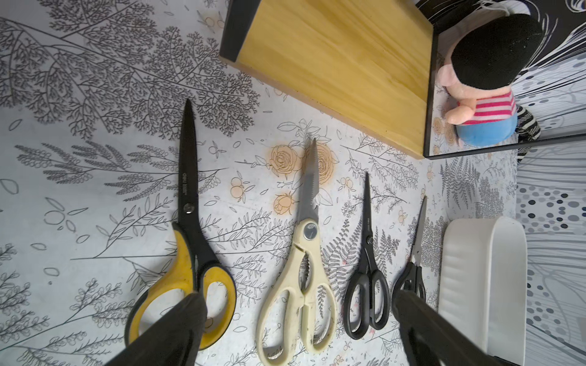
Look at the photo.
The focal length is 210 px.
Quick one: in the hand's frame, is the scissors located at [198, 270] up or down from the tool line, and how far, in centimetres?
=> Shift 3.1 cm down.
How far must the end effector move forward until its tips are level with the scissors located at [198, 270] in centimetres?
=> The scissors located at [198, 270]: 4.5 cm.
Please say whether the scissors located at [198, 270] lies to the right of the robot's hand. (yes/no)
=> No.
